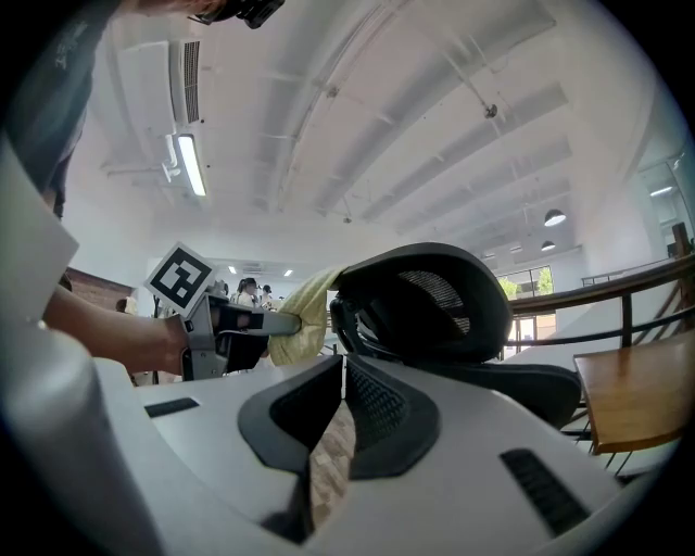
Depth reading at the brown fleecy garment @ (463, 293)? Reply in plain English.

There isn't a brown fleecy garment in this view.

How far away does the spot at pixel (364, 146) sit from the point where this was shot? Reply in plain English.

The estimated depth of the spot at pixel (364, 146) from the camera is 2.41 m.

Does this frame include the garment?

Yes.

